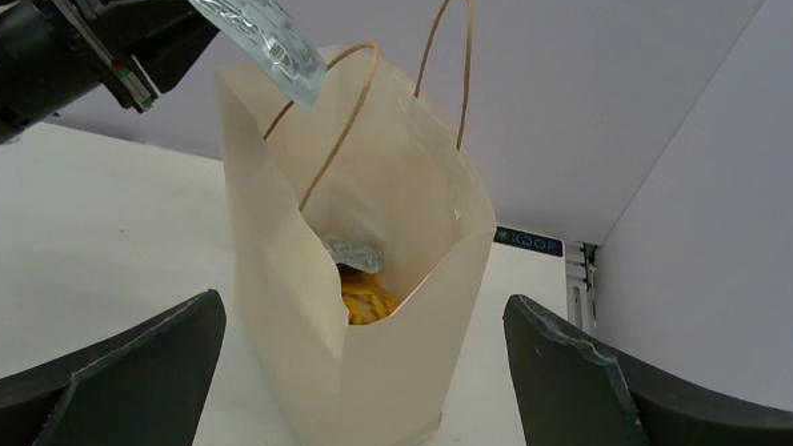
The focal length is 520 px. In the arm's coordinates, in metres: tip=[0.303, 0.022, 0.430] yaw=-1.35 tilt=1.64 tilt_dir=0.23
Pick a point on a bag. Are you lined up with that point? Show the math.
Bag: at (380, 175)
Where the gripper would land, going straight down: below the image
Error right in the image ≈ 0.023 m
Error up in the image ≈ 0.320 m
Image right, in the arm's axes = (cos(yaw), sin(yaw)) = (cos(-1.35), sin(-1.35)) = (0.219, -0.976)
Image up, in the arm's axes = (-sin(yaw), cos(yaw)) = (0.976, 0.219)
Move = error right · image right + error up · image up = 0.023 · (0.219, -0.976) + 0.320 · (0.976, 0.219) = (0.317, 0.048) m
New position = tip + move = (0.303, 0.022) + (0.317, 0.048) = (0.620, 0.070) m
Distance to move = √(0.317² + 0.048²) = 0.321 m
Lined up (within 0.02 m)? 0.321 ≥ 0.02, so no
